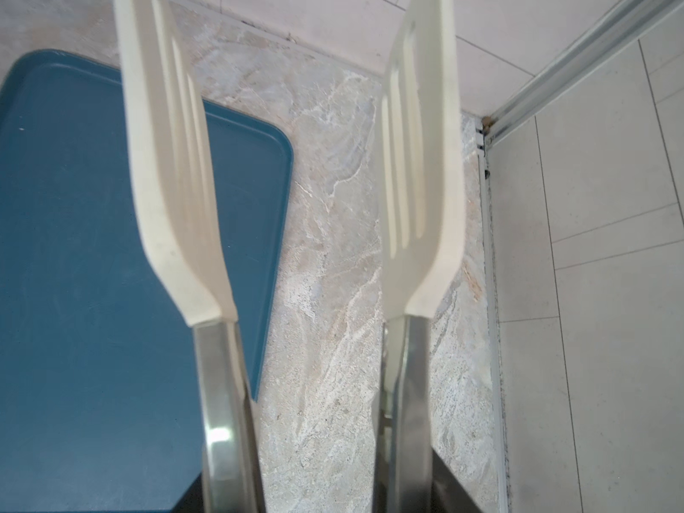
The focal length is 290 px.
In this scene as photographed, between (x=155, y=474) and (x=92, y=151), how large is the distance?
28.5 centimetres

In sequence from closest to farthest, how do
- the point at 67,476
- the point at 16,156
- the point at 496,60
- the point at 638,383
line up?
the point at 67,476
the point at 16,156
the point at 638,383
the point at 496,60

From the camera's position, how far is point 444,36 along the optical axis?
73 mm

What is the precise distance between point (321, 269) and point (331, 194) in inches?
3.66

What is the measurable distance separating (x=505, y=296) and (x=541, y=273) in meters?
0.059

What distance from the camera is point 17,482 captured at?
0.617 ft

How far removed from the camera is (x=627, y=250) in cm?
34.8

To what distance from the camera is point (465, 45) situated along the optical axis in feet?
1.413

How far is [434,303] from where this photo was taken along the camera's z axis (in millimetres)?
67

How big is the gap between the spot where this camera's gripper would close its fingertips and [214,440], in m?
0.046

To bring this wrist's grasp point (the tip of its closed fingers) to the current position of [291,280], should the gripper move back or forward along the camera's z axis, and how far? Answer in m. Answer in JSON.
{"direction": "forward", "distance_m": 0.228}

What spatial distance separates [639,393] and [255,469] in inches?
16.63

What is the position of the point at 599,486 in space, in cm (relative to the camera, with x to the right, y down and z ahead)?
(28.1, 23.5, 32.2)

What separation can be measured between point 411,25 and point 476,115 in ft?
1.717

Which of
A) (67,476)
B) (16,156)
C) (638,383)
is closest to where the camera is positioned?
(67,476)

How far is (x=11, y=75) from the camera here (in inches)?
9.96

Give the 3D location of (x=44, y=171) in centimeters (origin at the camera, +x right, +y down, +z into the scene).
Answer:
(-27.2, -7.4, 24.7)

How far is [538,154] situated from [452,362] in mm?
326

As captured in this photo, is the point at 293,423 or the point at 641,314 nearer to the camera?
the point at 293,423

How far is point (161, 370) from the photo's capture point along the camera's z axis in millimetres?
244

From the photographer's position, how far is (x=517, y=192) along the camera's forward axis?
1.611 ft

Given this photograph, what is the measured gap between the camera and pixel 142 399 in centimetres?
23.3

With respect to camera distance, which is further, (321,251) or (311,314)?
(321,251)

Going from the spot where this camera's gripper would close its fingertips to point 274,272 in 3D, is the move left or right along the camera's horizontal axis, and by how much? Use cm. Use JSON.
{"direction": "left", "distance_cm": 6.5}

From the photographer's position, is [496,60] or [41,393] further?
[496,60]

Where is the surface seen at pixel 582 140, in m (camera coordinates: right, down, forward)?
(0.314, -0.141, 0.418)

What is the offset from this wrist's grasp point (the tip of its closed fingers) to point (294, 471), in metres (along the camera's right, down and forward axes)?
(-0.038, 0.141, 0.177)
